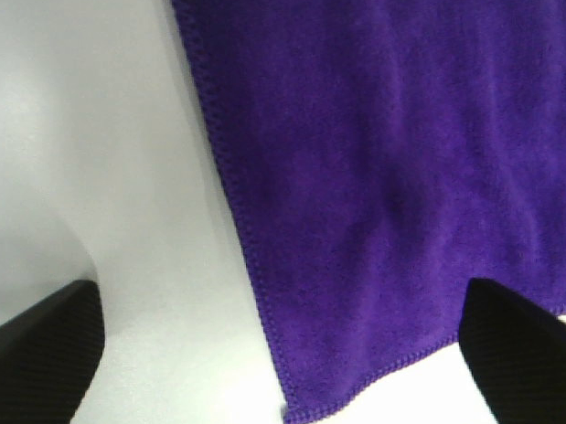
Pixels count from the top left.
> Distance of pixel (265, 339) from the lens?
14.3 centimeters.
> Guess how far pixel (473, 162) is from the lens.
14.8 centimeters.
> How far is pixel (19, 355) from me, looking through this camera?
8.7 centimeters.
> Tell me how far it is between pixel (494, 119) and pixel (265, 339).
10.1 centimeters.
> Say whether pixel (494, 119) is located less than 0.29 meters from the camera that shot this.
Yes.
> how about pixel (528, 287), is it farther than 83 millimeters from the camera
Yes.
